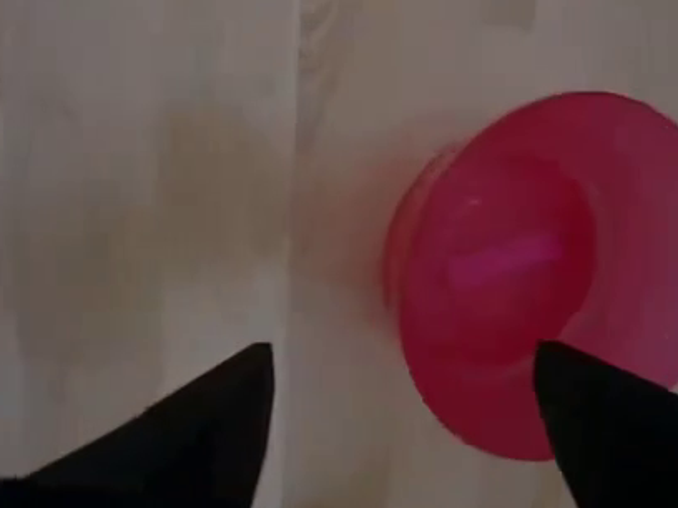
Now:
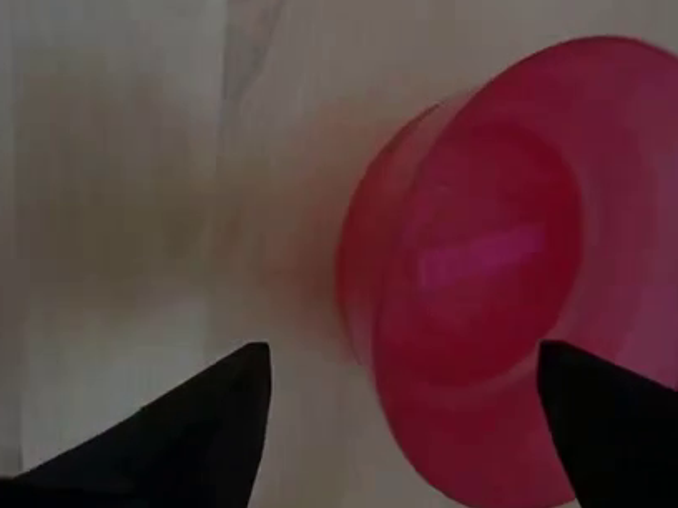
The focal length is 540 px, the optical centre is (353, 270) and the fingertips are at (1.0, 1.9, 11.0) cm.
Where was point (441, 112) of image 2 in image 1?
[456, 145]
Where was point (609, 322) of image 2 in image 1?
[618, 319]
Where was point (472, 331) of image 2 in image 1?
[499, 319]
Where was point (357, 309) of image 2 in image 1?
[394, 303]
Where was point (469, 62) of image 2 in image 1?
[491, 99]
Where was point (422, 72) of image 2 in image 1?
[450, 110]
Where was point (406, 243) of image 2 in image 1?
[431, 248]
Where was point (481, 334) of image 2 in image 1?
[507, 321]
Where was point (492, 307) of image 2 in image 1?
[516, 298]
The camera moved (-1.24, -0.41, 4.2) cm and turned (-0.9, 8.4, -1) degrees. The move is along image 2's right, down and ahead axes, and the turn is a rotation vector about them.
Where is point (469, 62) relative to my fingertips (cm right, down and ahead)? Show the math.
Same point in image 1: (491, 99)
Lens distortion: small
Corrected for the turn = (491, 99) rotated by (0.9, -8.4, 1) degrees = (413, 96)
Shift in x = 413 - 469 = -56 px
Pixels from centre = 413 - 353 = 60 px
Depth = (focal length × move right - pixels from centre × move ahead) / shift = (540 × (-1.24) - 60 × 4.2) / (-56) = (-669.6 - 252) / (-56) = -921.6 / (-56) = 16.5 cm
Right of the camera = (x - centre x) × depth / focal length = (469 - 353) × 16.5 / 540 = 3.5 cm
Down from the camera = (y - centre y) × depth / focal length = (62 - 270) × 16.5 / 540 = -6.4 cm
Offset = (right, down, depth) - fingertips = (3.5, -6.4, 16.5) - (1.0, 1.9, 11.0) = (2.5, -8.3, 5.5) cm
Between the fingers? no
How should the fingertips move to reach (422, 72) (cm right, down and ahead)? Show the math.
Same point in image 1: (450, 110)
Lens distortion: small
Corrected for the turn = (450, 110) rotated by (0.9, -8.4, 1) degrees = (373, 104)
Shift in x = 373 - 422 = -49 px
Pixels from centre = 373 - 353 = 20 px
Depth = (focal length × move right - pixels from centre × move ahead) / shift = (540 × (-1.24) - 20 × 4.2) / (-49) = (-669.6 - 84) / (-49) = -753.6 / (-49) = 15.4 cm
Right of the camera = (x - centre x) × depth / focal length = (422 - 353) × 15.4 / 540 = 2.0 cm
Down from the camera = (y - centre y) × depth / focal length = (72 - 270) × 15.4 / 540 = -5.6 cm
Offset = (right, down, depth) - fingertips = (2.0, -5.6, 15.4) - (1.0, 1.9, 11.0) = (1.0, -7.5, 4.4) cm
Between the fingers? no
